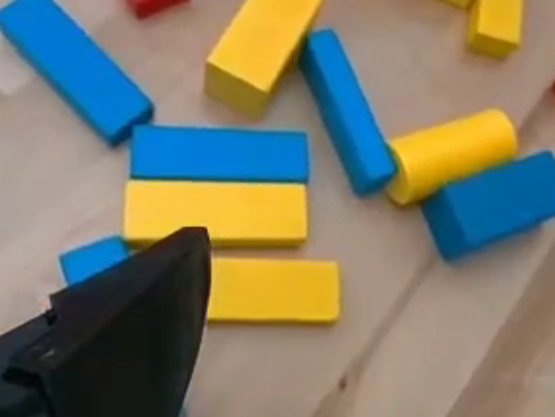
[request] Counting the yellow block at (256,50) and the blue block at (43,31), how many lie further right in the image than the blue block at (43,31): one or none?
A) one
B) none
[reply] A) one
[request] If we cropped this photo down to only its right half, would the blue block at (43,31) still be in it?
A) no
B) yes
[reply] A) no
